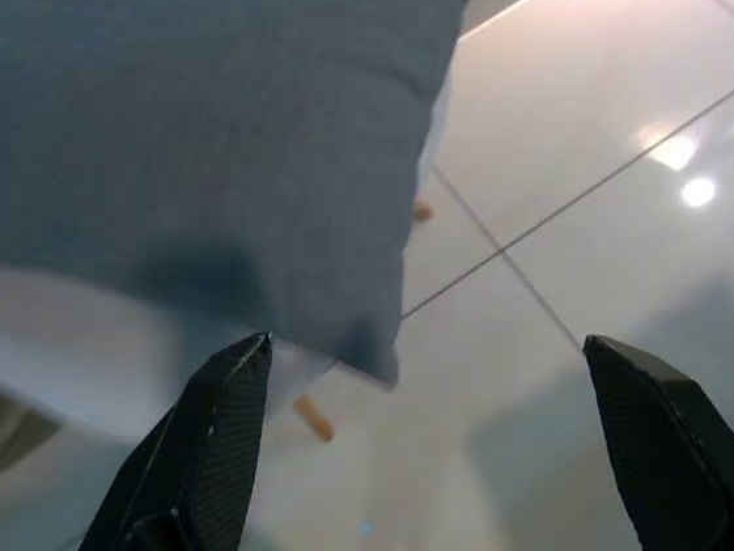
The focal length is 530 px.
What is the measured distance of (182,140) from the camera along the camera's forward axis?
0.27 m

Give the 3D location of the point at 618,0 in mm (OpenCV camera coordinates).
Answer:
(420, -459, 876)

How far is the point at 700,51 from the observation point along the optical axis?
836 millimetres

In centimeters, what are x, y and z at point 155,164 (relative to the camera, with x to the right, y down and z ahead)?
(-10.4, -5.4, 26.5)

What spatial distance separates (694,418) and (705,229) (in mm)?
838

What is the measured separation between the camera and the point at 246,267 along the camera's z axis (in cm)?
25.6

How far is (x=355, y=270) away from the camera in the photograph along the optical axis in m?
0.26

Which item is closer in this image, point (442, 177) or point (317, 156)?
point (317, 156)

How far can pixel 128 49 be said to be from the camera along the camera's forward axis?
11.31 inches

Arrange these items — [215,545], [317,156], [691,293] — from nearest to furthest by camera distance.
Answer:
[215,545] < [317,156] < [691,293]

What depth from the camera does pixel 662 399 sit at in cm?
8.1

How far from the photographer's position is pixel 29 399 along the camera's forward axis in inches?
14.11

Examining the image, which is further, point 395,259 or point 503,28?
point 503,28

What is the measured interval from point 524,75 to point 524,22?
0.334 feet

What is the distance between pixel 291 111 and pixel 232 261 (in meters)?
0.08

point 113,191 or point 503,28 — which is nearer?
point 113,191

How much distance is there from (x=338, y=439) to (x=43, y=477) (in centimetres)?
49.8

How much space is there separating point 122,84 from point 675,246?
30.05 inches

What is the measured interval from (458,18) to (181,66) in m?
0.16

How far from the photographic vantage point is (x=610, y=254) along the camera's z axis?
76.7 centimetres

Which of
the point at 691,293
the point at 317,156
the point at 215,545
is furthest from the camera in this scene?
the point at 691,293

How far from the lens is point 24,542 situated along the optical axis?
823mm

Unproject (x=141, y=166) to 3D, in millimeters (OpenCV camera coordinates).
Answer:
(-111, -53, 267)
